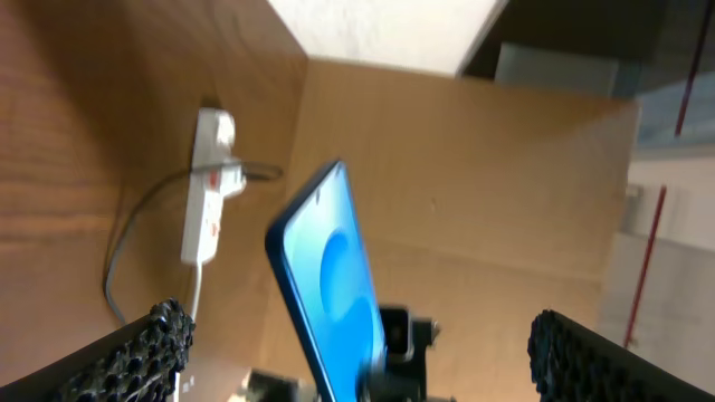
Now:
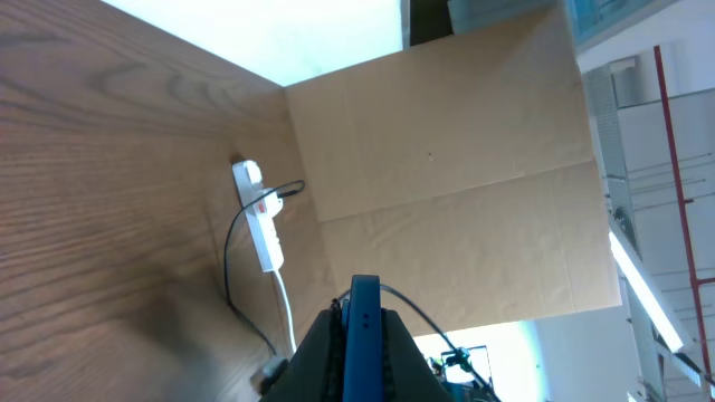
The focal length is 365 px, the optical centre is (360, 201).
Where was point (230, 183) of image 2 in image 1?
[187, 130]
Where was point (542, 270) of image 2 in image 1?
[497, 376]
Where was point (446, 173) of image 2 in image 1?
[442, 228]
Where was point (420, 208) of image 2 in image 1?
[398, 252]
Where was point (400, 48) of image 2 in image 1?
[452, 72]
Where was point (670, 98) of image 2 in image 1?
[656, 241]
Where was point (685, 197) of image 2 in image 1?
[631, 336]
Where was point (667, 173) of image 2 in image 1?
[625, 309]
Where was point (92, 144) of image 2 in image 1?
out of view
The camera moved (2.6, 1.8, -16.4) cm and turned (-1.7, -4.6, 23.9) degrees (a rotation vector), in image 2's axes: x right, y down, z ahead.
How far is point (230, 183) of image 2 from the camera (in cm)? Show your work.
In image 1: (187, 130)
Lens distortion: small
Corrected for the turn = (187, 130) rotated by (1.7, 4.6, -23.9) degrees = (205, 190)
Shift in x = 205 - 230 = -25 px
Pixels from centre = 205 - 360 = -155 px
Depth = (focal length * move right - pixels from centre * move ahead) / shift = (365 * 2.6 - (-155) * (-16.4)) / (-25) = (949 - 2542) / (-25) = -1593 / (-25) = 63.7 cm
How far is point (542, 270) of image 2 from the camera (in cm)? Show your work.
In image 1: (497, 376)
Lens distortion: small
Corrected for the turn = (497, 376) rotated by (1.7, 4.6, -23.9) degrees = (589, 292)
Shift in x = 589 - 542 = 47 px
Pixels from centre = 589 - 360 = 229 px
Depth = (focal length * move right - pixels from centre * move ahead) / shift = (365 * 2.6 - 229 * (-16.4)) / 47 = (949 - (-3755.6)) / 47 = 4704.6 / 47 = 100.1 cm
